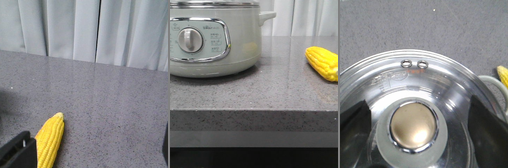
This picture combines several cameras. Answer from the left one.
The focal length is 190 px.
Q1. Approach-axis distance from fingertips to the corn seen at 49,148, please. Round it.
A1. 18 centimeters forward.

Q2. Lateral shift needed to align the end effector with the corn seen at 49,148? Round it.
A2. 8 centimeters to the left, more or less.

